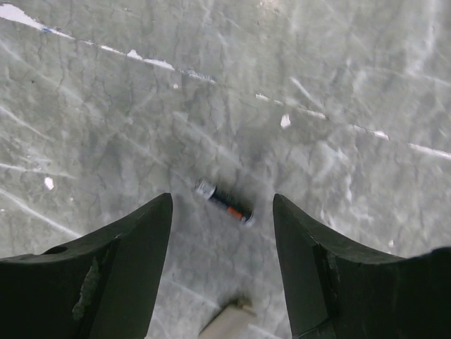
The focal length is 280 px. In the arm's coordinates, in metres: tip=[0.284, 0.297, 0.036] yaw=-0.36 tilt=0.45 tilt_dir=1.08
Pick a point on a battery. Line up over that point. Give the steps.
Battery: at (224, 200)
Where the gripper would land: (220, 184)
Error right in the image ≈ 0.003 m
Error up in the image ≈ -0.010 m
Image right, in the arm's axes = (cos(yaw), sin(yaw)) = (cos(-0.36), sin(-0.36)) = (0.936, -0.352)
Image up, in the arm's axes = (-sin(yaw), cos(yaw)) = (0.352, 0.936)
Move = error right × image right + error up × image up = 0.003 × (0.936, -0.352) + (-0.010) × (0.352, 0.936) = (-0.001, -0.010) m
New position = tip + move = (0.284, 0.297) + (-0.001, -0.010) = (0.283, 0.287) m
Length of the move = √((-0.001)² + (-0.010)²) = 0.010 m
Lined up to begin with (within 0.02 m)? 0.010 < 0.02, so yes
